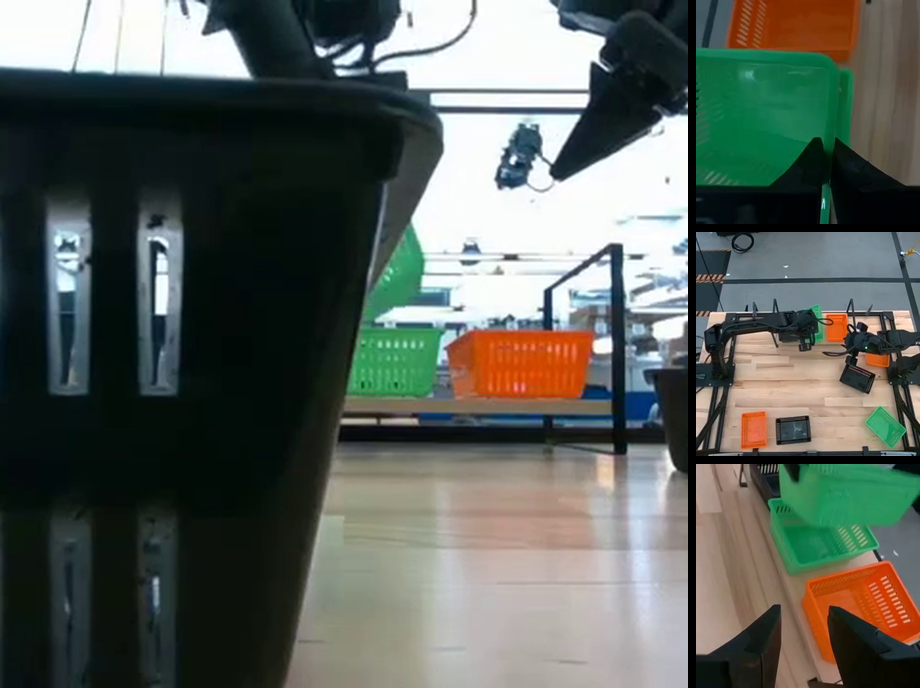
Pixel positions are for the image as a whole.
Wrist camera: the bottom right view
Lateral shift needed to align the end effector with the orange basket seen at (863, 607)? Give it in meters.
0.112 m to the right.
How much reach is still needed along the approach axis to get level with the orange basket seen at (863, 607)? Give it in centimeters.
19.7 cm.
